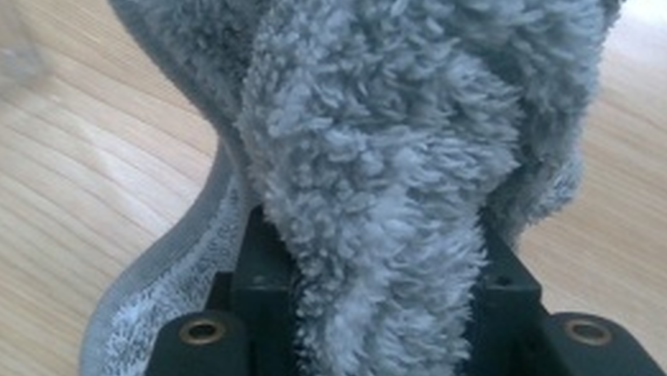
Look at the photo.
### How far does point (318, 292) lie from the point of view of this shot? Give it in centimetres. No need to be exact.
8

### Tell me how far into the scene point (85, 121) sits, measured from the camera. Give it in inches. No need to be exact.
9

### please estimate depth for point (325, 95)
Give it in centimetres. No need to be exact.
7

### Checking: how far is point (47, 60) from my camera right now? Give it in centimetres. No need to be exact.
23

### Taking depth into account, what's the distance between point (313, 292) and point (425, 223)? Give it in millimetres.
18

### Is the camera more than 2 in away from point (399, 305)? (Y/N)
Y

